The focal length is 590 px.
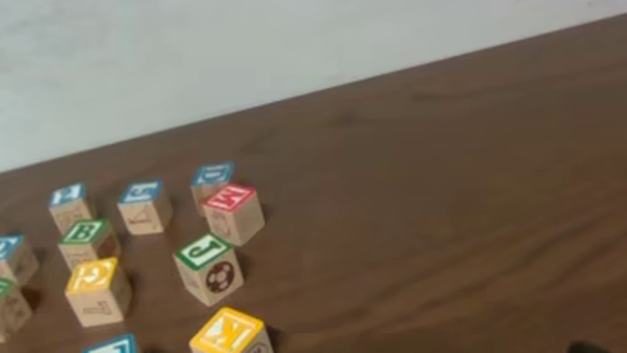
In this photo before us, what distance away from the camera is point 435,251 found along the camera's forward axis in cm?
37.3

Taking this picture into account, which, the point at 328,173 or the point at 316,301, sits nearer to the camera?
the point at 316,301

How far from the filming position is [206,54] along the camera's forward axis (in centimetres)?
59.2

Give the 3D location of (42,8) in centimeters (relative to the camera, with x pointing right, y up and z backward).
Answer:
(-26.0, 16.2, -53.9)

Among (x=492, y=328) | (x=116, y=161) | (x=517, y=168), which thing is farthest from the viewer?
(x=116, y=161)

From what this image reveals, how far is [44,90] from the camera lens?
576 mm

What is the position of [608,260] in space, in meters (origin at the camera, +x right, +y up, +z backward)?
(0.162, -0.047, -0.340)

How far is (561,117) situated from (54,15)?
1.515ft

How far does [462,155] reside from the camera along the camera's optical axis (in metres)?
0.465

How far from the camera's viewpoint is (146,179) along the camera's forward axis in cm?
52.6

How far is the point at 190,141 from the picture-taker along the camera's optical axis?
57.8 cm

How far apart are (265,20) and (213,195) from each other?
0.240 metres

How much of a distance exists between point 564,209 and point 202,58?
36.9 cm

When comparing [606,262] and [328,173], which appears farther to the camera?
[328,173]

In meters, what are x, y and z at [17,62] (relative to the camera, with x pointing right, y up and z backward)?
(-0.296, 0.115, -0.558)

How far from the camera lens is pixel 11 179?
0.583 metres

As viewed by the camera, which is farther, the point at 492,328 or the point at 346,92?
the point at 346,92

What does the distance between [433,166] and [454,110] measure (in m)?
0.095

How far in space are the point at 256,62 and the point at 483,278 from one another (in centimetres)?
35.2

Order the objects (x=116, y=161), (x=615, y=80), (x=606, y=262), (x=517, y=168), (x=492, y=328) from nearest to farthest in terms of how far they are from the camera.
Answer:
1. (x=492, y=328)
2. (x=606, y=262)
3. (x=517, y=168)
4. (x=615, y=80)
5. (x=116, y=161)

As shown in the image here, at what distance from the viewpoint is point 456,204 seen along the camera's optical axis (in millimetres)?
410

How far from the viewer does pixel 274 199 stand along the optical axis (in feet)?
1.506

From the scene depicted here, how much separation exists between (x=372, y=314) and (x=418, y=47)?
1.229 feet
